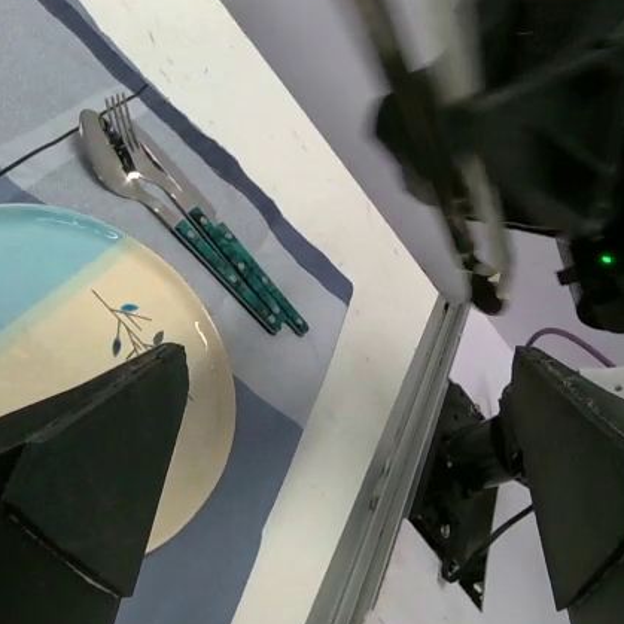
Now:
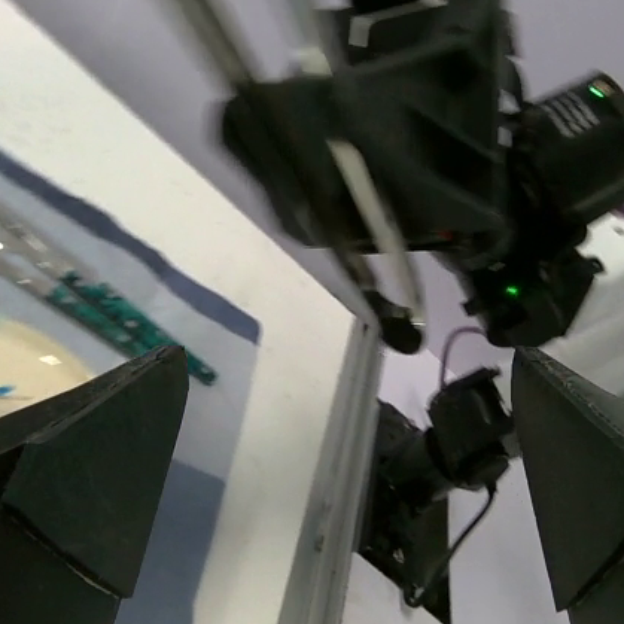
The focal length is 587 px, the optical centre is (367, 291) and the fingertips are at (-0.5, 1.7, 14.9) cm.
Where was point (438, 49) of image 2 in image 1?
[575, 68]
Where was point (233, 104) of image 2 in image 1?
[387, 99]
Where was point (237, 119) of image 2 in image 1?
[387, 110]
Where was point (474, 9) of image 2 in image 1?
out of view
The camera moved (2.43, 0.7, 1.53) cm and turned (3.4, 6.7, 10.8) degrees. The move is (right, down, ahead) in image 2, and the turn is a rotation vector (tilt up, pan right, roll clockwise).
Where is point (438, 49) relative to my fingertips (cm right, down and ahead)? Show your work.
Match in image 1: (575, 68)
Lens distortion: small
Without the rotation = (575, 68) rotated by (-3.4, -6.7, -10.8) degrees = (458, 86)
Parallax in y = 86 - 49 = 37 px
Pixels from centre = 86 - 291 = -205 px
Depth = (focal length * move down - pixels from centre * move ahead) / parallax = (587 * 0.7 - (-205) * 1.53) / 37 = (410.9 - (-313.65)) / 37 = 724.55 / 37 = 19.6 cm
Right of the camera = (x - centre x) * depth / focal length = (438 - 367) * 19.6 / 587 = 2.4 cm
Down from the camera = (y - centre y) * depth / focal length = (49 - 291) * 19.6 / 587 = -8.1 cm
From the fingertips = (right, down, depth) - fingertips = (2.4, -8.1, 19.6) - (-0.5, 1.7, 14.9) = (2.9, -9.8, 4.7) cm
If I closed now, would that point be between the fingertips? no
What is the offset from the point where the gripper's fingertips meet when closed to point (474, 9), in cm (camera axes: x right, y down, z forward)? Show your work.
Match in image 1: out of view, so can't triangulate
Depth: about 21.0 cm
Right of the camera = (x - centre x) * depth / focal length = (474 - 367) * 21.0 / 587 = 3.8 cm
Down from the camera = (y - centre y) * depth / focal length = (9 - 291) * 21.0 / 587 = -10.1 cm
From the fingertips = (right, down, depth) - fingertips = (3.8, -10.1, 21.0) - (-0.5, 1.7, 14.9) = (4.3, -11.8, 6.1) cm
If I closed now, would that point be between the fingertips? no
